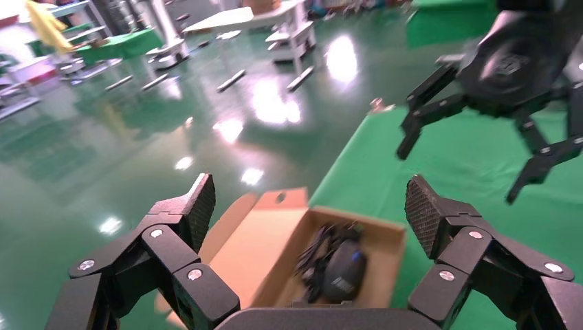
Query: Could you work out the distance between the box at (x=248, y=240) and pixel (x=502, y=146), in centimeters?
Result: 59.6 centimeters
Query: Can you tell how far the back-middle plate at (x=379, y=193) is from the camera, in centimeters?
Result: Not found
